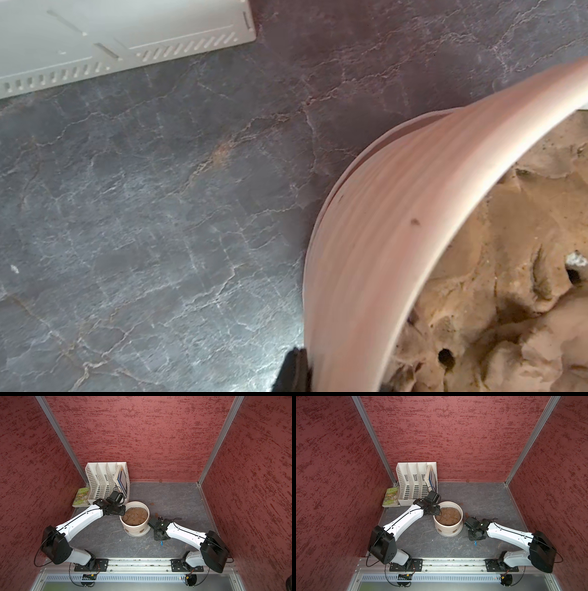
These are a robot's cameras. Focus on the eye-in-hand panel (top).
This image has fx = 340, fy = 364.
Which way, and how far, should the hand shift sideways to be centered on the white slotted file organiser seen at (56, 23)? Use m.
0.12 left

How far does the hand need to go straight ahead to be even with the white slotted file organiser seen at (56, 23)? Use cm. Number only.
10

